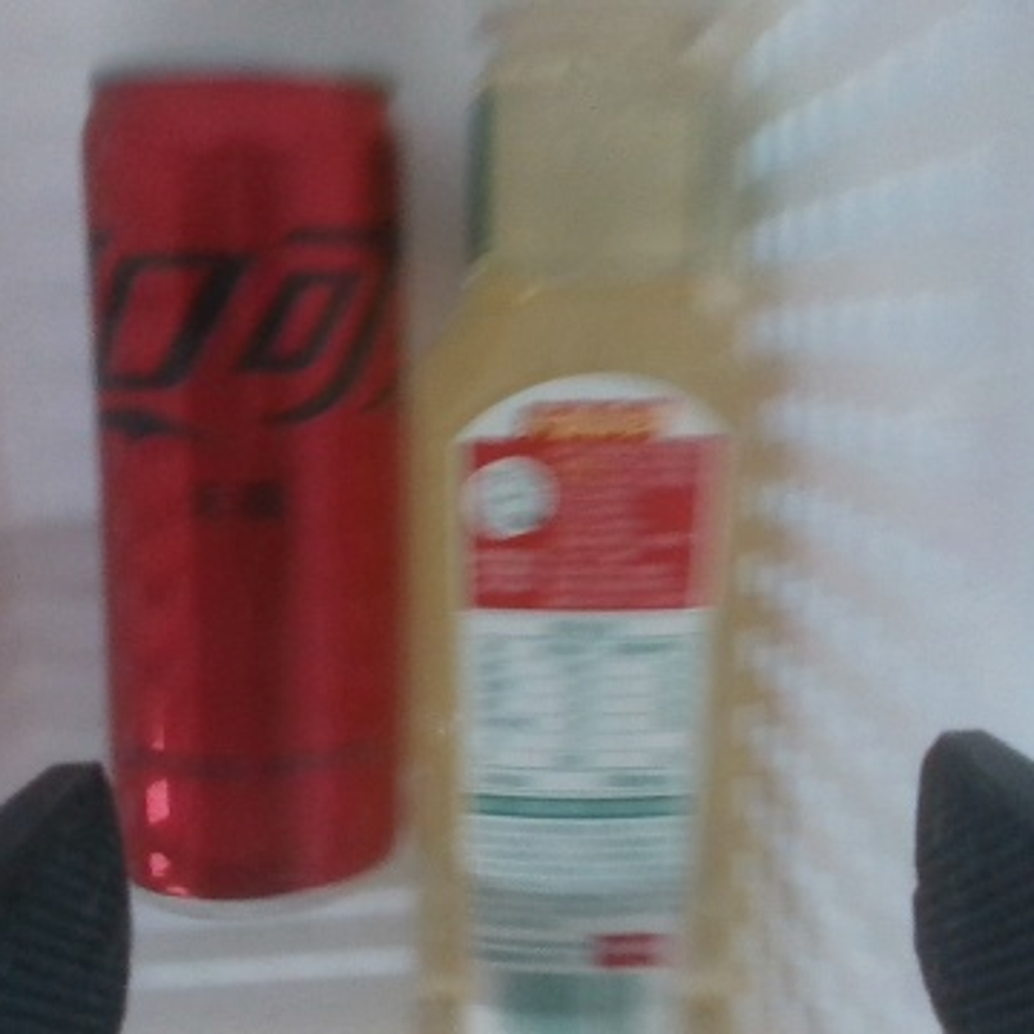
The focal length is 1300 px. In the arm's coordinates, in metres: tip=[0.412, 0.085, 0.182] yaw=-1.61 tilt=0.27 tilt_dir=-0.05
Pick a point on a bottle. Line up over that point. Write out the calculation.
Bottle: pixel (575, 386)
Going straight down, the gripper lands at: (515, 659)
Offset right in the image ~ 0.010 m
Offset up in the image ~ 0.043 m
Image right, in the arm's axes = (cos(yaw), sin(yaw)) = (cos(-1.61), sin(-1.61)) = (-0.039, -0.999)
Image up, in the arm's axes = (-sin(yaw), cos(yaw)) = (0.999, -0.039)
Move = offset right * image right + offset up * image up = 0.010 * (-0.039, -0.999) + 0.043 * (0.999, -0.039) = (0.043, -0.012) m
Goal = tip + move = (0.412, 0.085) + (0.043, -0.012) = (0.455, 0.073) m
Distance to move = sqrt(0.043**2 + (-0.012)**2) = 0.045 m
Lined up already (within 0.02 m)? 0.045 >= 0.02, so no
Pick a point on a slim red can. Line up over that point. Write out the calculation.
Slim red can: pixel (242, 191)
Going straight down, the gripper lands at: (515, 659)
Offset right in the image ~ -0.041 m
Offset up in the image ~ 0.075 m
Image right, in the arm's axes = (cos(yaw), sin(yaw)) = (cos(-1.61), sin(-1.61)) = (-0.039, -0.999)
Image up, in the arm's axes = (-sin(yaw), cos(yaw)) = (0.999, -0.039)
Move = offset right * image right + offset up * image up = -0.041 * (-0.039, -0.999) + 0.075 * (0.999, -0.039) = (0.077, 0.038) m
Goal = tip + move = (0.412, 0.085) + (0.077, 0.038) = (0.489, 0.123) m
Distance to move = sqrt(0.077**2 + 0.038**2) = 0.086 m
Lined up already (within 0.02 m)? 0.086 >= 0.02, so no
